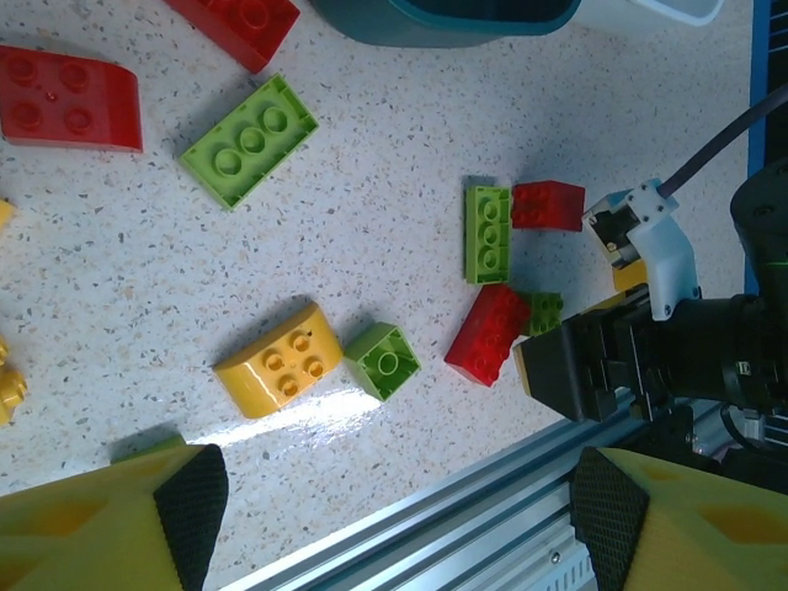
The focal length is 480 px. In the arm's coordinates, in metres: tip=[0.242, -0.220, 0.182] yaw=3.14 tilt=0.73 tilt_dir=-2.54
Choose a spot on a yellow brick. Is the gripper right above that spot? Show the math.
Yellow brick: at (266, 374)
Where the gripper would land: (195, 341)
Offset right in the image ≈ 0.028 m
Offset up in the image ≈ -0.017 m
Image right, in the arm's axes = (cos(yaw), sin(yaw)) = (cos(3.14), sin(3.14)) = (-1.000, 0.002)
Image up, in the arm's axes = (-sin(yaw), cos(yaw)) = (-0.002, -1.000)
Move = offset right × image right + offset up × image up = 0.028 × (-1.000, 0.002) + (-0.017) × (-0.002, -1.000) = (-0.028, 0.017) m
Goal = tip + move = (0.242, -0.220) + (-0.028, 0.017) = (0.214, -0.203) m
Distance to move = √((-0.028)² + 0.017²) = 0.033 m
Lined up (within 0.02 m)? 0.033 ≥ 0.02, so no
